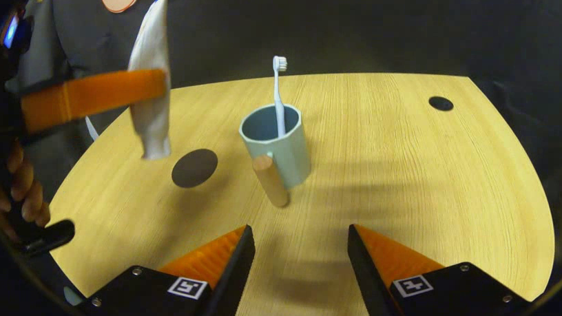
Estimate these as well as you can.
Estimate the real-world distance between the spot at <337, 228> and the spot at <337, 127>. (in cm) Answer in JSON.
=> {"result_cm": 19.3}
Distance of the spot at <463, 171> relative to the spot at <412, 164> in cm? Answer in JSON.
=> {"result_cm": 8.4}
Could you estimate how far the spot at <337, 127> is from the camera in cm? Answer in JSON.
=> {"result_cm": 35.5}
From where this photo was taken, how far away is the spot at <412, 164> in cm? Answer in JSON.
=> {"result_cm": 27.0}
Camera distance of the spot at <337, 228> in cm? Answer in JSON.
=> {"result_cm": 24.2}
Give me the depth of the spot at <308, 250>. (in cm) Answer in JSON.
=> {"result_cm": 23.3}
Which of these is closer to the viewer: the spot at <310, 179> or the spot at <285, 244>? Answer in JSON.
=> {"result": "spot at <285, 244>"}
